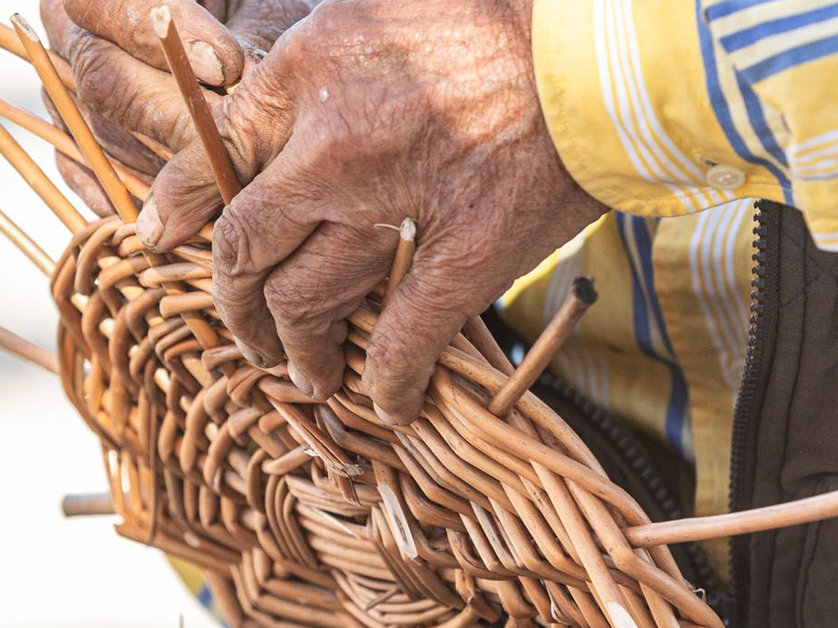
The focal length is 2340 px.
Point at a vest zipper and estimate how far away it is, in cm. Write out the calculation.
Position in the image: (750, 393)
Opposite edges: (729, 622), (769, 204)
Size in the image = √((769 − 729)² + (622 − 204)²) = 420 px
Actual size ≈ 14.4 cm
Distance = focal length × actual size ÷ size in the image = 2340 × 14.4 ÷ 420 = 80.2 cm
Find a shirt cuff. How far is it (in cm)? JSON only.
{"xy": [639, 69], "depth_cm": 67.8}
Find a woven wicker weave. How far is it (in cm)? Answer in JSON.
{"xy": [395, 534], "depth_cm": 78.0}
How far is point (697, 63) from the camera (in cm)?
67.3
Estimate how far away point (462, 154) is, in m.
0.705
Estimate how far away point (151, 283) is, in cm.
78.1
